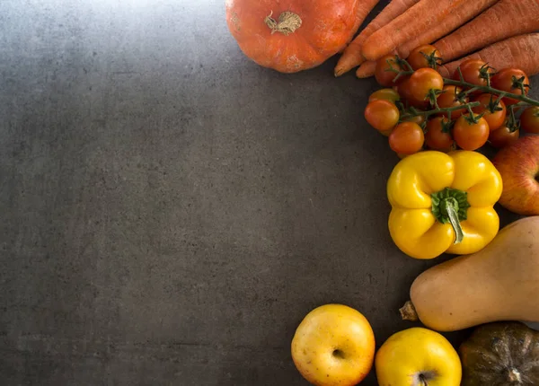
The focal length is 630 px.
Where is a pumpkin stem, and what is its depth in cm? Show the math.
Location: (284, 22)
Endpoints: (266, 23), (301, 21)
Apparent span = √((301 − 266)² + (23 − 21)²) = 35 px
Real span ≈ 2.8 cm
Distance from the camera = focal length × real span / apparent span = 630 × 2.8 / 35 = 50.4 cm
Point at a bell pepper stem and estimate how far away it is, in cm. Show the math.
Location: (454, 220)
Endpoints: (446, 199), (461, 241)
Apparent span = √((461 − 446)² + (241 − 199)²) = 45 px
Real span ≈ 3.4 cm
Distance from the camera = focal length × real span / apparent span = 630 × 3.4 / 45 = 47.6 cm
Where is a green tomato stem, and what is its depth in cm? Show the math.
Location: (438, 110)
Endpoints: (401, 117), (480, 103)
Apparent span = √((480 − 401)² + (117 − 103)²) = 80 px
Real span ≈ 6.4 cm
Distance from the camera = focal length × real span / apparent span = 630 × 6.4 / 80 = 50.4 cm
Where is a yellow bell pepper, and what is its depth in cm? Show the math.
Location: (443, 203)
Endpoints: (388, 225), (500, 179)
Apparent span = √((500 − 388)² + (225 − 179)²) = 121 px
Real span ≈ 9.5 cm
Distance from the camera = focal length × real span / apparent span = 630 × 9.5 / 121 = 49.5 cm
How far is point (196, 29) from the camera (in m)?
0.58
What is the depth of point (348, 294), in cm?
55.5
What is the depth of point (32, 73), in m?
0.59
